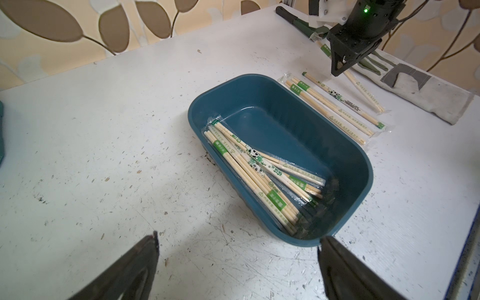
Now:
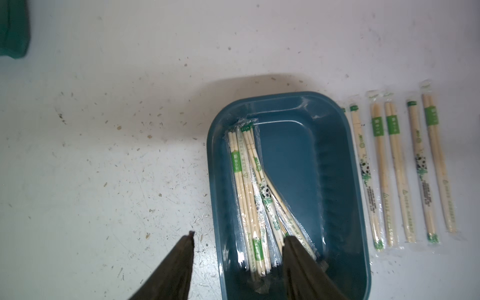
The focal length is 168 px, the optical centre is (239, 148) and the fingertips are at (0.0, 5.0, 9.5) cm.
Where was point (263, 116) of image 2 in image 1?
[223, 112]
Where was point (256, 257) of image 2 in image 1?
[279, 206]
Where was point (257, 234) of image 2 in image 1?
[268, 188]
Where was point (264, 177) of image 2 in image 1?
[246, 144]
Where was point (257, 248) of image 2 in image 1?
[275, 198]
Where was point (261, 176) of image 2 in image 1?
[244, 144]
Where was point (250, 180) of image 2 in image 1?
[238, 152]
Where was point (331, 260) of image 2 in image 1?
[335, 172]
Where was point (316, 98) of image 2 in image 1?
[250, 76]
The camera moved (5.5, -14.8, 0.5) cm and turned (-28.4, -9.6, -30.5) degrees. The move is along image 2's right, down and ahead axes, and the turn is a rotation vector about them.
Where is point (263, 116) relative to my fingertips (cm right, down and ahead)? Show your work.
Match in image 1: (223, 112)
Lens distortion: small
Without the rotation = (223, 112) rotated by (28.4, 9.6, 30.5) degrees = (303, 12)
Shift in y = 12 − 116 = -104 px
Pixels from centre = 12 − 148 = -136 px
Depth = (focal length × move down − pixels from centre × move ahead) ÷ shift = (168 × (-14.8) − (-136) × 0.5) ÷ (-104) = (-2486.4 − (-68)) ÷ (-104) = -2418.4 ÷ (-104) = 23.3 cm
Right of the camera ≈ 3.4 cm
Down from the camera ≈ -4.2 cm
From the fingertips = (right, down, depth) − fingertips = (3.4, -4.2, 23.3) − (0.0, 5.0, 9.5) = (3.4, -9.2, 13.8) cm
Between the fingers? no
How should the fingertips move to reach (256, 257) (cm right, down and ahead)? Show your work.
Match in image 1: (279, 206)
Lens distortion: small
Without the rotation = (279, 206) rotated by (28.4, 9.6, 30.5) degrees = (292, 144)
Shift in y = 144 − 257 = -113 px
Pixels from centre = 144 − 148 = -4 px
Depth = (focal length × move down − pixels from centre × move ahead) ÷ shift = (168 × (-14.8) − (-4) × 0.5) ÷ (-113) = (-2486.4 − (-2)) ÷ (-113) = -2484.4 ÷ (-113) = 22.0 cm
Right of the camera ≈ 2.3 cm
Down from the camera ≈ 13.3 cm
From the fingertips = (right, down, depth) − fingertips = (2.3, 13.3, 22.0) − (0.0, 5.0, 9.5) = (2.3, 8.3, 12.5) cm
Between the fingers? no
